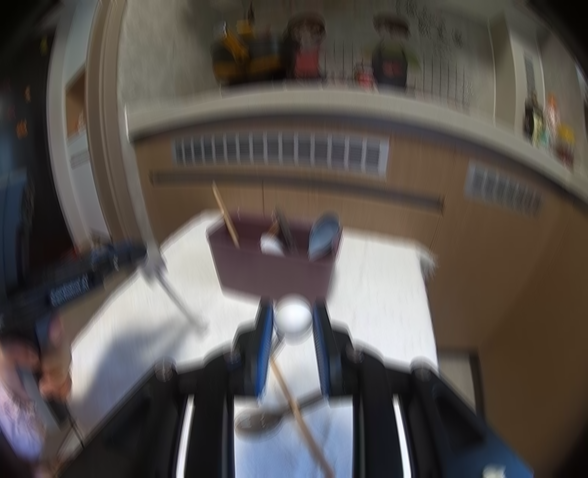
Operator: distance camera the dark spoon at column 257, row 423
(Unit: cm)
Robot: 18.4 centimetres
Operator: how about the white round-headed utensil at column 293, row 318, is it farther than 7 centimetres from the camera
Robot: Yes
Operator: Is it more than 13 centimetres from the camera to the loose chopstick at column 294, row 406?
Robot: Yes
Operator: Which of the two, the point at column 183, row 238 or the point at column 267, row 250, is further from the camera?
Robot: The point at column 183, row 238
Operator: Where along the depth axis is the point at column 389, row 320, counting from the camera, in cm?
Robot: 31.0 centimetres
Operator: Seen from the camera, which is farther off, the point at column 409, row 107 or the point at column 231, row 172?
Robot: The point at column 231, row 172
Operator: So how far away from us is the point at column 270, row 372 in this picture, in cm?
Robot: 24.7 centimetres
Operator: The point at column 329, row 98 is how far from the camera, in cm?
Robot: 37.1 centimetres
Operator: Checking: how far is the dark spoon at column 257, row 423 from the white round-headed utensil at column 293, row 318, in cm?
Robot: 17.2 centimetres
